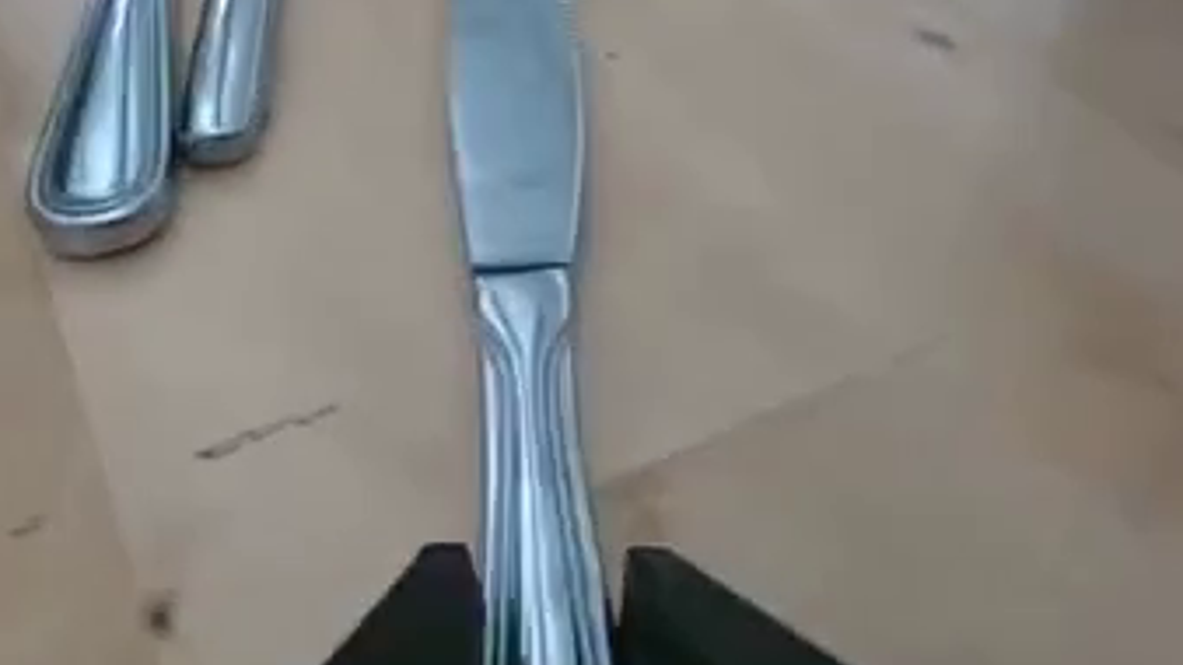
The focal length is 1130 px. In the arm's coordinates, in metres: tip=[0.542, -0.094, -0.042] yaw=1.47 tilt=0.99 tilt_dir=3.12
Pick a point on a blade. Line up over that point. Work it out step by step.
Blade: pixel (519, 85)
Going straight down, the gripper lands at: (559, 600)
Error right in the picture ≈ -0.002 m
Error up in the picture ≈ 0.089 m
Picture right, in the arm's axes = (cos(yaw), sin(yaw)) = (cos(1.47), sin(1.47)) = (0.101, 0.995)
Picture up, in the arm's axes = (-sin(yaw), cos(yaw)) = (-0.995, 0.101)
Move = error right × picture right + error up × picture up = -0.002 × (0.101, 0.995) + 0.089 × (-0.995, 0.101) = (-0.089, 0.007) m
Target = tip + move = (0.542, -0.094) + (-0.089, 0.007) = (0.453, -0.087) m
Length of the move = √((-0.089)² + 0.007²) = 0.089 m
Lined up before the move (within 0.02 m)? 0.089 ≥ 0.02, so no
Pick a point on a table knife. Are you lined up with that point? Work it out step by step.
Table knife: pixel (229, 71)
Going straight down, the gripper lands at: (559, 600)
Error right in the picture ≈ -0.048 m
Error up in the picture ≈ 0.098 m
Picture right, in the arm's axes = (cos(yaw), sin(yaw)) = (cos(1.47), sin(1.47)) = (0.101, 0.995)
Picture up, in the arm's axes = (-sin(yaw), cos(yaw)) = (-0.995, 0.101)
Move = error right × picture right + error up × picture up = -0.048 × (0.101, 0.995) + 0.098 × (-0.995, 0.101) = (-0.102, -0.038) m
Target = tip + move = (0.542, -0.094) + (-0.102, -0.038) = (0.440, -0.132) m
Length of the move = √((-0.102)² + (-0.038)²) = 0.109 m
Lined up (within 0.02 m)? 0.109 ≥ 0.02, so no
